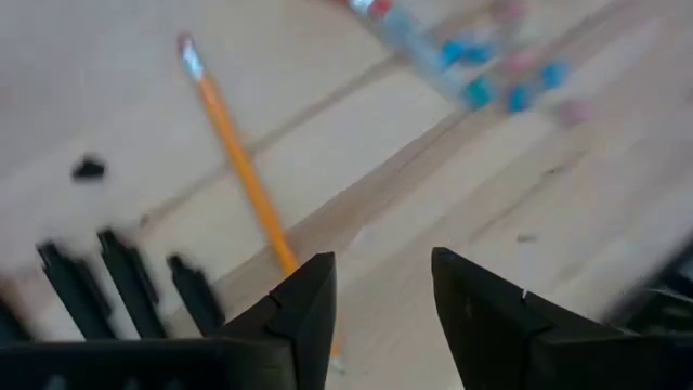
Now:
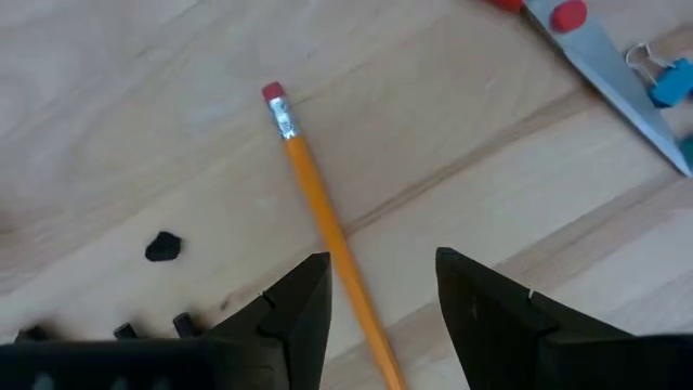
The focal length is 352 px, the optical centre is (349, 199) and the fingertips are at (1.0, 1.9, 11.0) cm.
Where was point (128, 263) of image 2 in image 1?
[52, 185]
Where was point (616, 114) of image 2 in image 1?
[416, 72]
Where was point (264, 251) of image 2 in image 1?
[180, 171]
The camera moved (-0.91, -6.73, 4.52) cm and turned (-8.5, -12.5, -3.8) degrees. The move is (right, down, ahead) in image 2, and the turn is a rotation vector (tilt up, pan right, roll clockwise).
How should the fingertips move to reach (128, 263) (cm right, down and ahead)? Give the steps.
Same point in image 1: (52, 185)
Lens distortion: small
With the camera's turn undone = (52, 185) rotated by (8.5, 12.5, 3.8) degrees = (163, 122)
Shift in y = 122 - 263 = -141 px
Pixels from centre = 122 - 199 = -77 px
Depth = (focal length * move down - pixels from centre * move ahead) / shift = (352 * (-6.73) - (-77) * 4.52) / (-141) = (-2368.96 - (-348.04)) / (-141) = -2020.92 / (-141) = 14.3 cm
Right of the camera ~ -9.1 cm
Down from the camera ~ 2.7 cm
From the fingertips = (right, down, depth) - fingertips = (-9.1, 2.7, 14.3) - (1.0, 1.9, 11.0) = (-10.1, 0.8, 3.3) cm
If I closed now, would that point be between the fingertips? no
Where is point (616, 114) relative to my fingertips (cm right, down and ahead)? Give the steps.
Same point in image 1: (416, 72)
Lens distortion: small
With the camera's turn undone = (416, 72) rotated by (8.5, 12.5, 3.8) degrees = (520, 5)
Shift in y = 5 - 114 = -109 px
Pixels from centre = 5 - 199 = -194 px
Depth = (focal length * move down - pixels from centre * move ahead) / shift = (352 * (-6.73) - (-194) * 4.52) / (-109) = (-2368.96 - (-876.88)) / (-109) = -1492.08 / (-109) = 13.7 cm
Right of the camera ~ 10.6 cm
Down from the camera ~ -3.3 cm
From the fingertips = (right, down, depth) - fingertips = (10.6, -3.3, 13.7) - (1.0, 1.9, 11.0) = (9.6, -5.2, 2.7) cm
If I closed now, would that point be between the fingertips? no
